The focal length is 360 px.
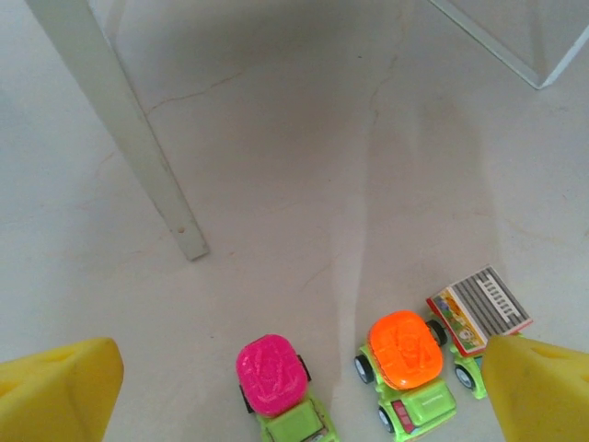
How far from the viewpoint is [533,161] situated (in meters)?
0.239

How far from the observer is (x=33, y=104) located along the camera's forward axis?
0.255 meters

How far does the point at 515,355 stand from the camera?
8.0 cm

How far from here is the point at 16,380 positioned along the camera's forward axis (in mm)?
70

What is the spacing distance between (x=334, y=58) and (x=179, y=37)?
128 mm

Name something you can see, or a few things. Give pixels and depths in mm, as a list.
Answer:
- orange-topped truck (405, 354): 145 mm
- pink-topped truck (271, 378): 141 mm
- grey-topped truck (479, 313): 152 mm

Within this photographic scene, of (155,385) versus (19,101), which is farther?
(19,101)

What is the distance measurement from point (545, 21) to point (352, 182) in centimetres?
25.5

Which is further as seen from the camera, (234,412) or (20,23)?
(20,23)

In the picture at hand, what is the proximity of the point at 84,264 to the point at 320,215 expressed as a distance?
136mm

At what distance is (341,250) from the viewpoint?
20.5 centimetres

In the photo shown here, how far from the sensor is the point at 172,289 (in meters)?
0.192

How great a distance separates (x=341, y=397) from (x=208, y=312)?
0.254 feet

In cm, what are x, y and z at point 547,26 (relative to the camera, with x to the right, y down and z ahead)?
(22.0, -17.0, 31.3)

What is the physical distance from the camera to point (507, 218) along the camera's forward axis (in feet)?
0.714

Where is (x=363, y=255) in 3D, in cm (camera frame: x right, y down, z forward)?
(3.8, 2.0, 20.4)

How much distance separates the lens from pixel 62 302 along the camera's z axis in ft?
0.615

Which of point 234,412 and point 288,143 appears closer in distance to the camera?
point 234,412
